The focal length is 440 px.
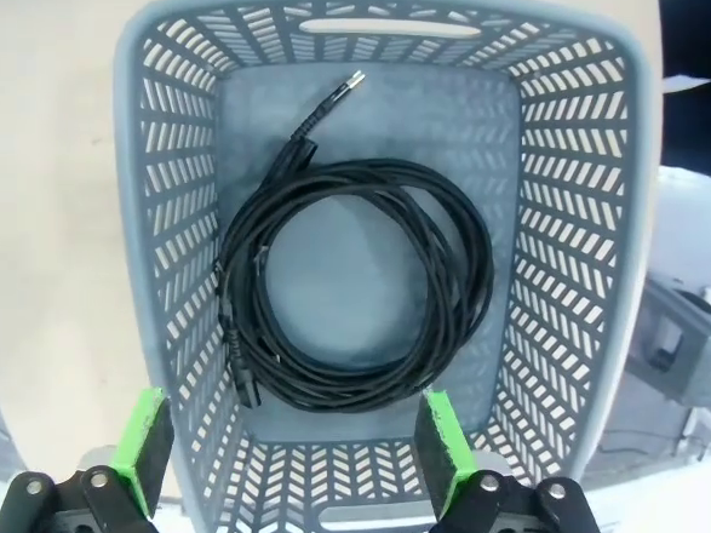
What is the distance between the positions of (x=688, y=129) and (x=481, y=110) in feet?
1.861

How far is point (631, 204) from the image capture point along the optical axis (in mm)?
174

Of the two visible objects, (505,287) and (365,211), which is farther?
(505,287)

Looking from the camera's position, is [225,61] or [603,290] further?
[225,61]

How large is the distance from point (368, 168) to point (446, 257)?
75 mm

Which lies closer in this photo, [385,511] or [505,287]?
[385,511]

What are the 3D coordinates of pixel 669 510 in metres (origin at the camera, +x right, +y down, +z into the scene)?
(0.438, 0.332, 0.428)

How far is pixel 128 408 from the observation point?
1.048 feet

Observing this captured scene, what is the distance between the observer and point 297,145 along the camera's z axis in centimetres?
26.1

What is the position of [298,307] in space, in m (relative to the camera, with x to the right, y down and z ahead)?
(-0.039, 0.028, 0.301)

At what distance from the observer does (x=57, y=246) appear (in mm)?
277

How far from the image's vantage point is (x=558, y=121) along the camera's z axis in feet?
0.747

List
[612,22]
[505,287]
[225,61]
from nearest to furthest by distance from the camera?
[612,22] < [225,61] < [505,287]

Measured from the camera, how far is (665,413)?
1.450 m

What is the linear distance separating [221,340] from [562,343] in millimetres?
211

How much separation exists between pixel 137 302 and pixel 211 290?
0.294 ft

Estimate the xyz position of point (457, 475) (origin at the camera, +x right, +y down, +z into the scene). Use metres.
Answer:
(0.024, 0.048, 0.092)

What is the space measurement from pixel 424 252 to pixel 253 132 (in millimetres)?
131

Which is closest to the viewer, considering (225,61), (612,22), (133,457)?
(133,457)

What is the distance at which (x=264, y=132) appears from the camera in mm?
265

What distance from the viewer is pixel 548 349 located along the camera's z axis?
0.252 m

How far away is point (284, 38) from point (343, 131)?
8.4 centimetres

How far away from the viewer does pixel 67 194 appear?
26.8 cm
